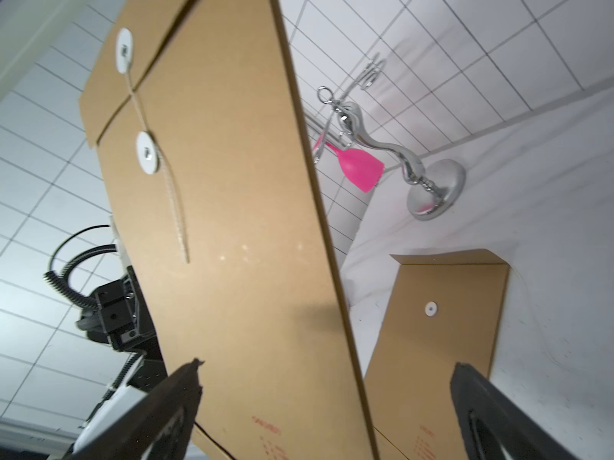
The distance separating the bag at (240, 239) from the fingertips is 7.0 centimeters.
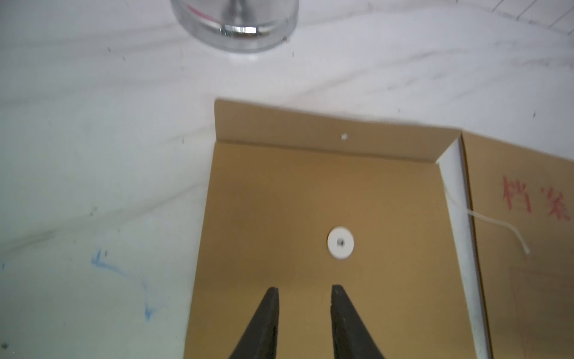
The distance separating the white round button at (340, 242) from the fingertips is 9.2 centimeters.
